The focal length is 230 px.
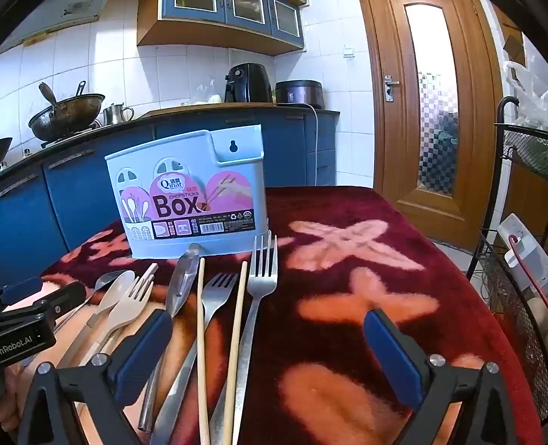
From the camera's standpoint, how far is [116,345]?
0.127m

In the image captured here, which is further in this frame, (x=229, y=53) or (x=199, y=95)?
(x=229, y=53)

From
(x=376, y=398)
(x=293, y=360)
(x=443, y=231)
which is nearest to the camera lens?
(x=376, y=398)

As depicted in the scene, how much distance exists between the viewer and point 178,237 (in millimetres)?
253

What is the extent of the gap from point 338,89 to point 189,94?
0.969 meters

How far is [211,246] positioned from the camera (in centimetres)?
25.7

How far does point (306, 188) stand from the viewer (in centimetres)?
48.2

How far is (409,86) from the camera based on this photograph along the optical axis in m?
1.072

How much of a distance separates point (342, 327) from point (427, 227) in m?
1.509

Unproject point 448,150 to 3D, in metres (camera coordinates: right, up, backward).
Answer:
(1.053, 0.465, -1.067)

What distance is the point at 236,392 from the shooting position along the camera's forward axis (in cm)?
10.2

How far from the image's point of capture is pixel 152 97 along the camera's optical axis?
101.0 centimetres

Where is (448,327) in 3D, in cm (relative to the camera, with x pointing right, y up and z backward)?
(12.9, -7.2, -12.2)

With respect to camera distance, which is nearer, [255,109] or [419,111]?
[255,109]

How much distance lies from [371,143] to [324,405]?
157.9cm

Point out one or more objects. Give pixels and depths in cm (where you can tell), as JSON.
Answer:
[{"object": "wooden door", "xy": [429, 107], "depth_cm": 104.4}, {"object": "black wire rack", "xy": [524, 254]}]

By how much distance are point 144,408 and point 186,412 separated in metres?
0.026

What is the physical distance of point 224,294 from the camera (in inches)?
7.05
